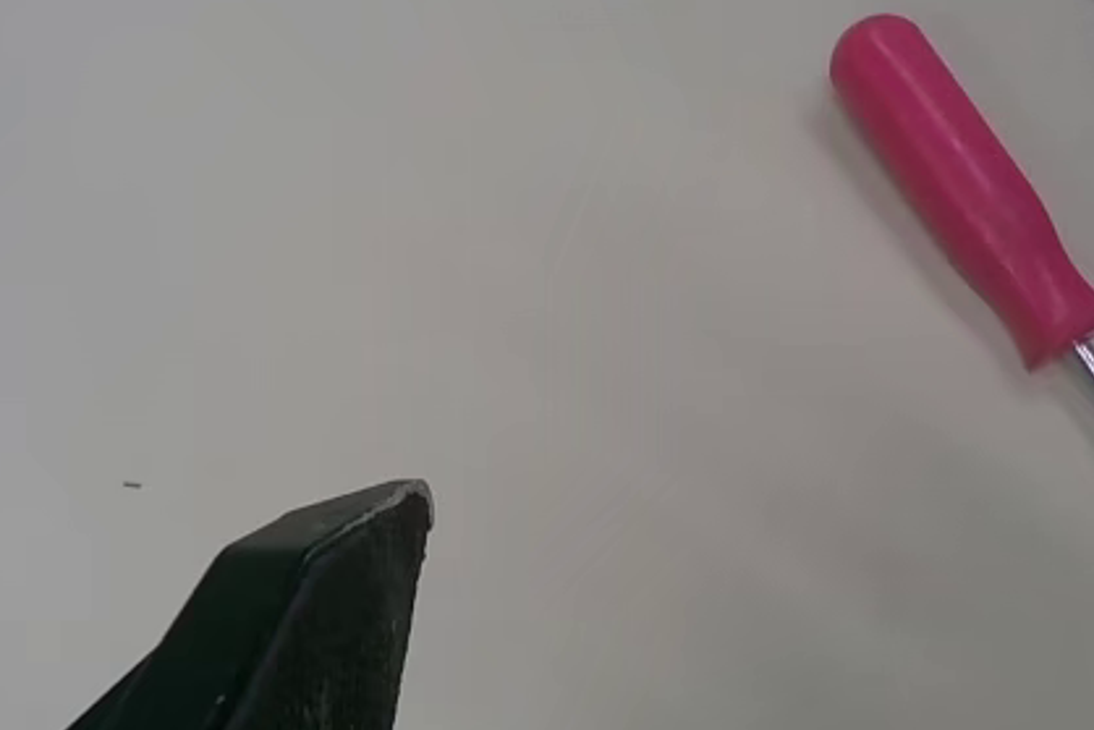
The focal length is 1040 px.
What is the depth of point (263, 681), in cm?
6.3
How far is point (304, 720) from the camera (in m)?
0.069
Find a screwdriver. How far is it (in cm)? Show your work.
Position in the image: (982, 215)
Endpoints: (969, 283), (1053, 225)
Size in the image = sqrt((1053 - 969)^2 + (283 - 225)^2) = 102 px
Physical size ≈ 2.0 cm
Depth = focal length * physical size / size in the image = 1040 * 2.0 / 102 = 20.4 cm
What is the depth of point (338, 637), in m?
0.076
